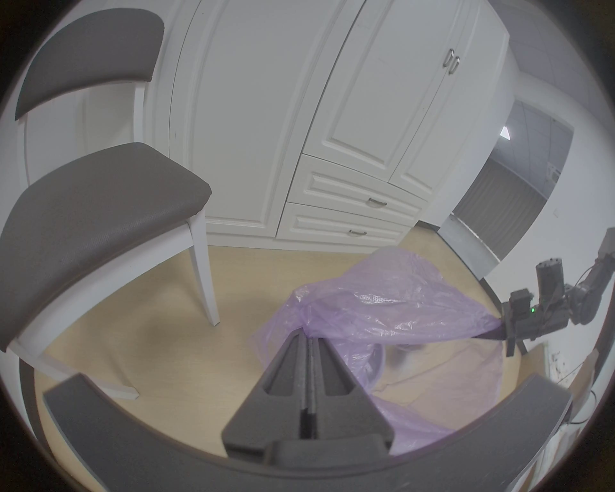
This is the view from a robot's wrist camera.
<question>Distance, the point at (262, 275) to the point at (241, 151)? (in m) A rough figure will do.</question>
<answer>0.45</answer>
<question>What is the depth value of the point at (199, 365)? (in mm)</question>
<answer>341</answer>
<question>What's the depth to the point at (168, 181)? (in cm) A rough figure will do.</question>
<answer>17</answer>
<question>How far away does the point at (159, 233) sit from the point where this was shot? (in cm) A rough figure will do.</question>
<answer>16</answer>
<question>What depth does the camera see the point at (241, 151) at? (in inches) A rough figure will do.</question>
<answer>17</answer>
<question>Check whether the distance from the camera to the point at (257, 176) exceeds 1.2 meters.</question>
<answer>No.</answer>
